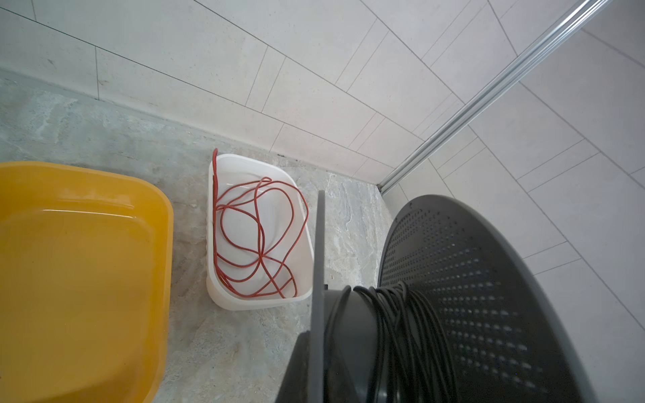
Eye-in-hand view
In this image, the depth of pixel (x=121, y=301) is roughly 255 mm.
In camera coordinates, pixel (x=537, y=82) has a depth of 547 mm.
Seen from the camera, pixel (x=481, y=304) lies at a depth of 86 mm.
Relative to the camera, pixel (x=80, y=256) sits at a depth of 256 mm.
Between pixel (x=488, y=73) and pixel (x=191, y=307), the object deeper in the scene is pixel (x=488, y=73).
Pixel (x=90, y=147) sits 331 mm from the camera.
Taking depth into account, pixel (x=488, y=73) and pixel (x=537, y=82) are 108 mm apart.
